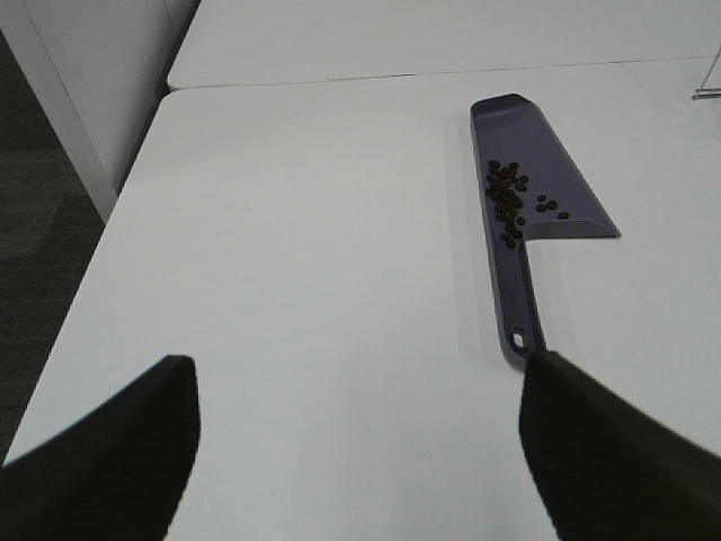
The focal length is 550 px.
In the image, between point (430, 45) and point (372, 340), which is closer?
point (372, 340)

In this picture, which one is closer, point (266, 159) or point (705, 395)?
point (705, 395)

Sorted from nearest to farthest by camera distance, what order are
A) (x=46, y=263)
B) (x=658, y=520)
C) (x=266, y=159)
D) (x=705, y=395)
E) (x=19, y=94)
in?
(x=658, y=520), (x=705, y=395), (x=266, y=159), (x=46, y=263), (x=19, y=94)

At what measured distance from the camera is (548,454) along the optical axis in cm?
10.8

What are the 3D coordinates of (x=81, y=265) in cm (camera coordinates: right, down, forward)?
(-69.2, 4.9, 140.1)

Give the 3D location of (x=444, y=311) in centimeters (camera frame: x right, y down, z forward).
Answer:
(5.8, 4.4, 37.2)

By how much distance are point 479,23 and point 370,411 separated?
0.477 meters

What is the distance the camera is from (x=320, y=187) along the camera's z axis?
1.511ft

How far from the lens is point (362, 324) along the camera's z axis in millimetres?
368

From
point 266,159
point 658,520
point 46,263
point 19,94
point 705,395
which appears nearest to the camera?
point 658,520

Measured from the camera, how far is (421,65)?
1.909 feet

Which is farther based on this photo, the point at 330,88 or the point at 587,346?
the point at 330,88

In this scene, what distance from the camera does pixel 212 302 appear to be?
0.385 m

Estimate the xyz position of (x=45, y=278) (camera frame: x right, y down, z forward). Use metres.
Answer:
(-0.768, 0.081, 1.377)

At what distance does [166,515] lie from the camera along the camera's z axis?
0.103 meters

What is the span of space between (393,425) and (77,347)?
208mm

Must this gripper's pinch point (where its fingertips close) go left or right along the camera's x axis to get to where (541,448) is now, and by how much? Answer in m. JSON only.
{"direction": "right", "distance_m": 0.036}

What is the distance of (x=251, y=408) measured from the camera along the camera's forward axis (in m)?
0.341

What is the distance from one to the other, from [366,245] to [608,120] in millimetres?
259

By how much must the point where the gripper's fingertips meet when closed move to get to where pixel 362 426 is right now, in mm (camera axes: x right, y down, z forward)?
(2, 78, 218)

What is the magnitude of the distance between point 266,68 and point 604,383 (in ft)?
1.464

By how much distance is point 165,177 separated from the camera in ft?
1.564

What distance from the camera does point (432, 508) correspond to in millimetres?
310

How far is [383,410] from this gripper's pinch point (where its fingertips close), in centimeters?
23.1

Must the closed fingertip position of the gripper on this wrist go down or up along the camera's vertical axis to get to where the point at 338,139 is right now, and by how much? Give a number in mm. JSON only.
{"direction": "up", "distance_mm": 129}

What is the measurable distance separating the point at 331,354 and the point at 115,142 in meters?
0.276

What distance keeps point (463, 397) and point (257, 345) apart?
0.134 meters
